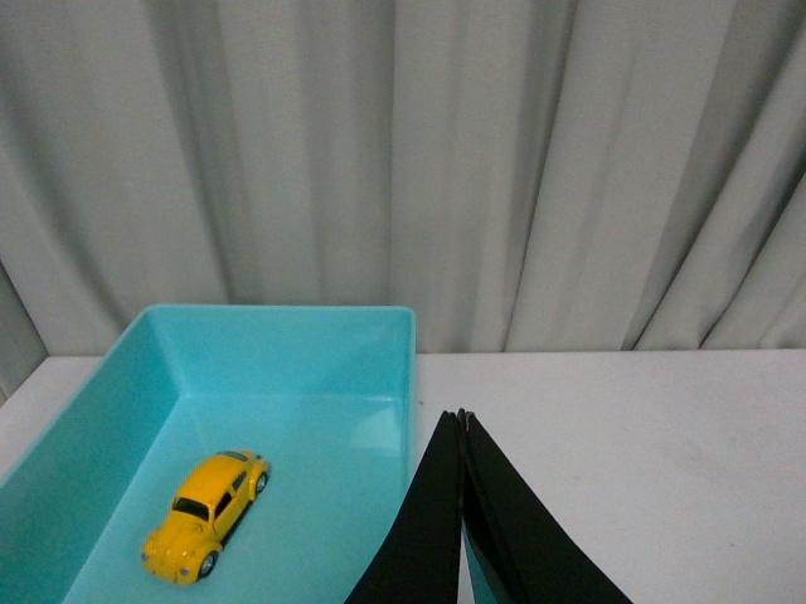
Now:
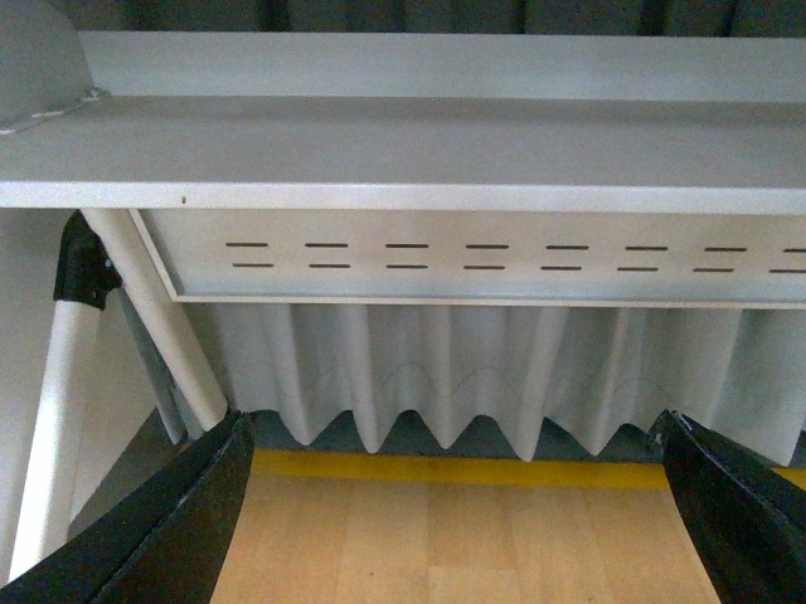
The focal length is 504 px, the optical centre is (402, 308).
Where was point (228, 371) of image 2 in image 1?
hidden
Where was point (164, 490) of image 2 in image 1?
on the gripper
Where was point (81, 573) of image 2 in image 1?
on the gripper
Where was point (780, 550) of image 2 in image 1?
on the gripper
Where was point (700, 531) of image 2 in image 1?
on the gripper
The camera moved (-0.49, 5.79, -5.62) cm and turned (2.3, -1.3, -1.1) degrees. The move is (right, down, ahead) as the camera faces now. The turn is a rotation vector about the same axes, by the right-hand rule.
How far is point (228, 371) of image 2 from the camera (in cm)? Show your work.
Match in image 1: hidden, so can't triangulate
Depth by eye ≈ 75.2 cm
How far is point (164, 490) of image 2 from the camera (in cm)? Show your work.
Match in image 1: it moves with the camera, so can't triangulate
Depth by eye ≈ 7.5 cm
